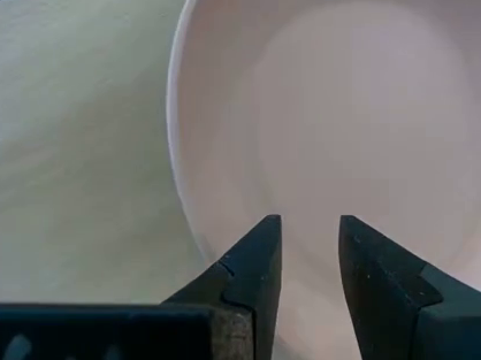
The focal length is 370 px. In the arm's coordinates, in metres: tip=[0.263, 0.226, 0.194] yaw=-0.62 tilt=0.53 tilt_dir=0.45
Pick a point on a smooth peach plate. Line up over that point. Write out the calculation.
Smooth peach plate: at (371, 130)
Where the gripper would land: (266, 225)
Offset right in the image: about 0.055 m
Offset up in the image: about 0.047 m
Image right, in the arm's axes = (cos(yaw), sin(yaw)) = (cos(-0.62), sin(-0.62)) = (0.814, -0.581)
Image up, in the arm's axes = (-sin(yaw), cos(yaw)) = (0.581, 0.814)
Move = offset right * image right + offset up * image up = 0.055 * (0.814, -0.581) + 0.047 * (0.581, 0.814) = (0.072, 0.006) m
Target = tip + move = (0.263, 0.226) + (0.072, 0.006) = (0.335, 0.232) m
Distance to move = sqrt(0.072^2 + 0.006^2) = 0.072 m
Already lined up (within 0.02 m)? 0.072 >= 0.02, so no
